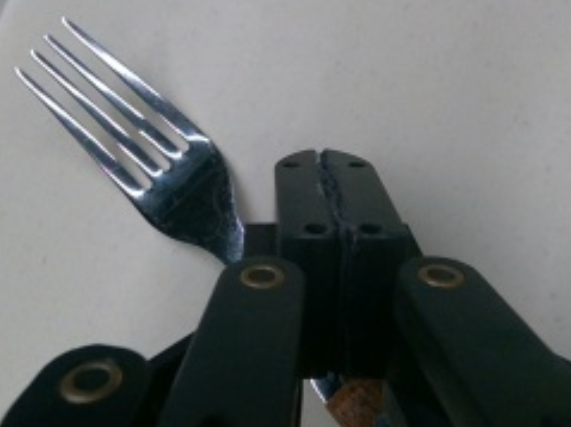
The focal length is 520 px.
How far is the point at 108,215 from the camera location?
0.129m

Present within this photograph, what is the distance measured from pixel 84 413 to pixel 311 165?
0.218 ft

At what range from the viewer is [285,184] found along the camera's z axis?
9.6cm

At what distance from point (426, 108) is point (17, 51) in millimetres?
122

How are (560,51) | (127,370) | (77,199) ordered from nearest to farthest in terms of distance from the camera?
1. (127,370)
2. (560,51)
3. (77,199)

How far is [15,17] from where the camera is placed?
0.159 m

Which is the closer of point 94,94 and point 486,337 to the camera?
point 486,337

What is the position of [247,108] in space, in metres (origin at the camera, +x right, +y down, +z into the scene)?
(-0.009, -0.025, 0.125)

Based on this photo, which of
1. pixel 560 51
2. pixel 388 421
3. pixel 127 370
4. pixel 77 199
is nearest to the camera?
pixel 127 370

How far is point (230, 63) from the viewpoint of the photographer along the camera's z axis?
13.0cm

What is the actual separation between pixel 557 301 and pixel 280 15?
9.0 cm

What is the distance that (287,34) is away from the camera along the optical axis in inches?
4.99

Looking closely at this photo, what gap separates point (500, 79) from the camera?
0.107 m

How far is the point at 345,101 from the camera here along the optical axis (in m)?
0.117

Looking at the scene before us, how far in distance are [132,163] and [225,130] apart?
0.084 feet

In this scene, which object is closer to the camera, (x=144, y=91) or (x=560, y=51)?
(x=560, y=51)

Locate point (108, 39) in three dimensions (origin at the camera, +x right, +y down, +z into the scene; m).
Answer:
(-0.050, -0.049, 0.145)

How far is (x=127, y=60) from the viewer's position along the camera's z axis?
0.141 metres

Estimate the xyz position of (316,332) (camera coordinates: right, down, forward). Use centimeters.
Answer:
(0.5, 2.0, 8.5)

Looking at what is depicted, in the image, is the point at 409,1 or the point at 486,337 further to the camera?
the point at 409,1

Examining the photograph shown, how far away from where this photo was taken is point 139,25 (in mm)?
143

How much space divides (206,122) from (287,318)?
73mm
